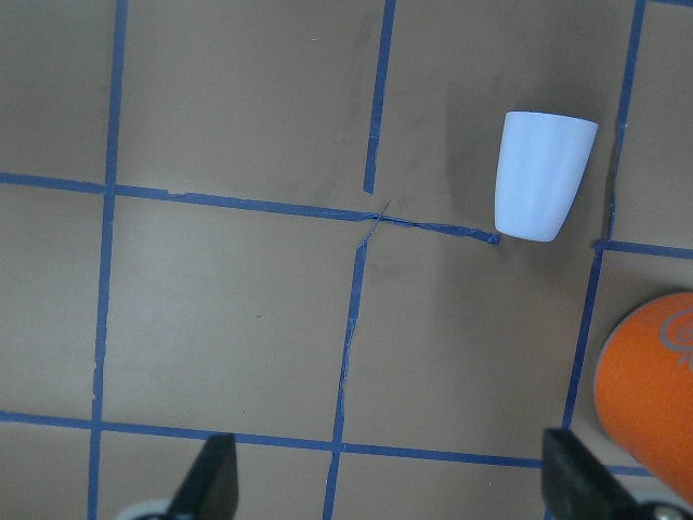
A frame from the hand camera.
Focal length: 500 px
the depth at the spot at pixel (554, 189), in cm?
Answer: 42.9 centimeters.
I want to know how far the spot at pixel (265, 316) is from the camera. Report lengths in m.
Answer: 0.499 meters.
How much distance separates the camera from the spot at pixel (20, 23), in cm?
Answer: 45.4 centimeters.
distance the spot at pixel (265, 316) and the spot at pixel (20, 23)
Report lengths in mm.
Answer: 351 millimeters.
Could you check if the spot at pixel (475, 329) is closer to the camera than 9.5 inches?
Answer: No.
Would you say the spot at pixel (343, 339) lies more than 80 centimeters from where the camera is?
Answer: No.
